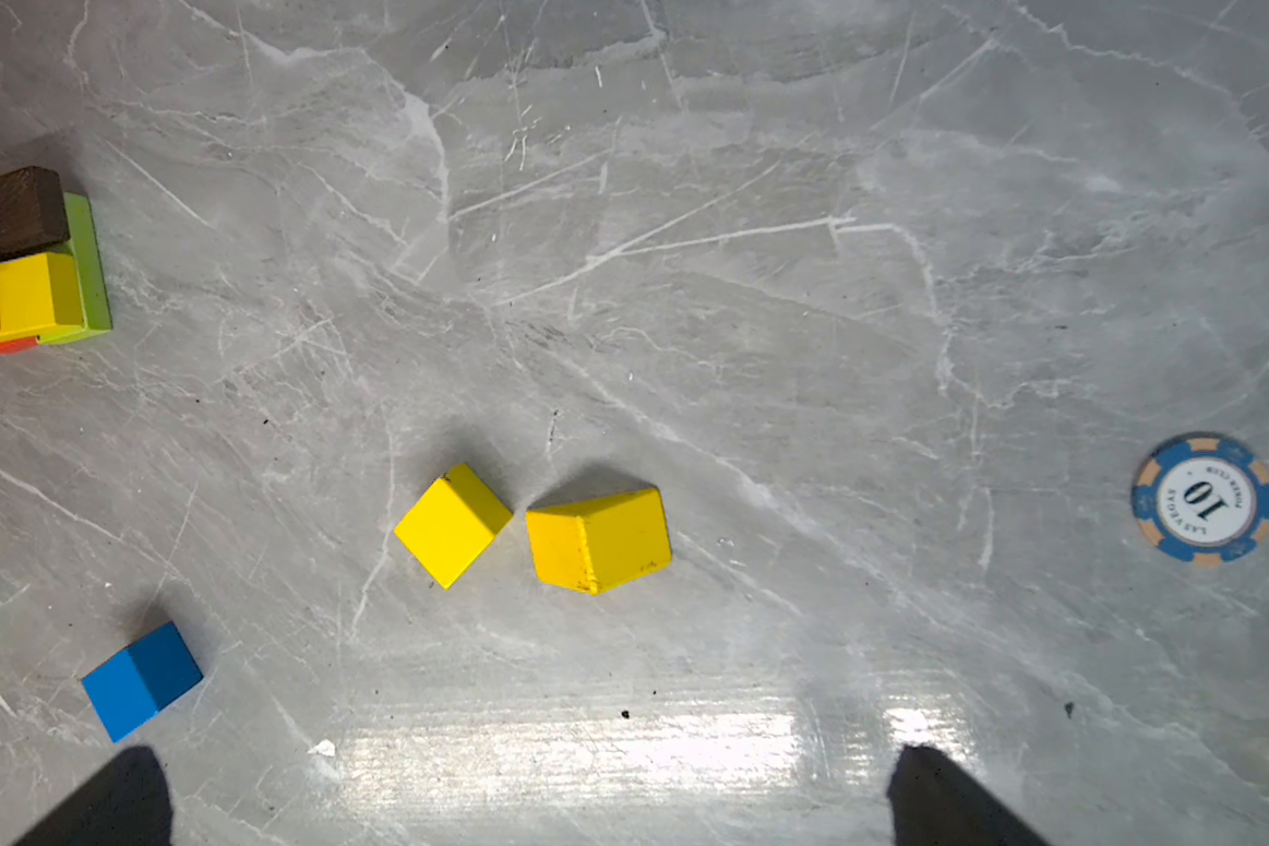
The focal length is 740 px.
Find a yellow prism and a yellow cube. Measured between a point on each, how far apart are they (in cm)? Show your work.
Yellow prism: at (600, 539), depth ≈ 27.1 cm
Yellow cube: at (453, 525), depth ≈ 27.8 cm
Gap across the image ≈ 5.5 cm
Depth gap = 27.8 - 27.1 = 0.7 cm
Distance = √(gap across the image² + depth gap²) = √(5.5² + 0.7²) = 5.5 cm
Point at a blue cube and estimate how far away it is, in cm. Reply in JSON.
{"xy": [142, 681], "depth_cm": 31.4}
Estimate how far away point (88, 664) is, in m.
0.354
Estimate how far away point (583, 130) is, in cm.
29.2
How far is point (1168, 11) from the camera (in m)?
0.245
